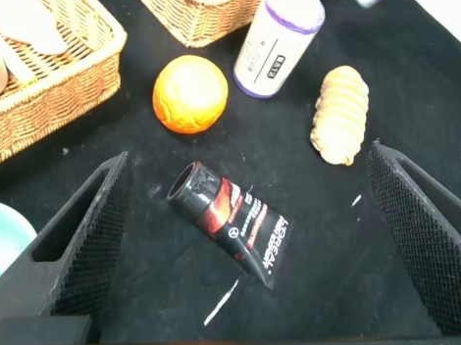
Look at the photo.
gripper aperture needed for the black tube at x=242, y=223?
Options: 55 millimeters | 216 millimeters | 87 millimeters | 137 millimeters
55 millimeters
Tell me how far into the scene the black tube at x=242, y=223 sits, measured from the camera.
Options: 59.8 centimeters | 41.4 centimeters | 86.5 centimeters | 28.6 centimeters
28.6 centimeters
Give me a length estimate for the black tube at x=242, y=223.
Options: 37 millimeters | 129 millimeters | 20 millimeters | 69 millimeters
129 millimeters
